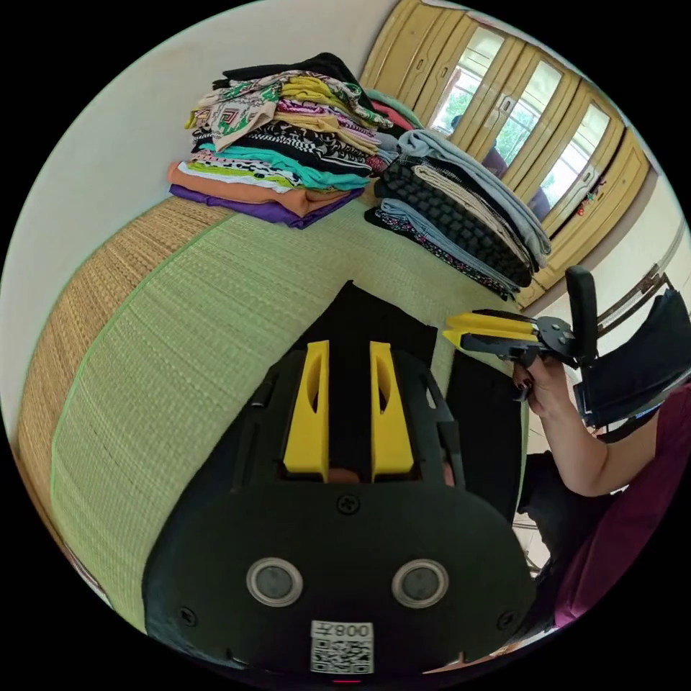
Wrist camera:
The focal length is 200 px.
- Give me the depth of pixel (476,265).
- 0.454 m.
- Give me the depth of pixel (434,272).
- 0.460 m.
- Give me the depth of pixel (173,328).
- 0.246 m.
- Give me the depth of pixel (460,266).
- 0.487 m.
- Give me the depth of pixel (211,394).
- 0.231 m.
- Give me the depth of pixel (235,263).
- 0.329 m.
- Give an estimate of the distance between pixel (211,394) and pixel (476,265).
- 0.643 m.
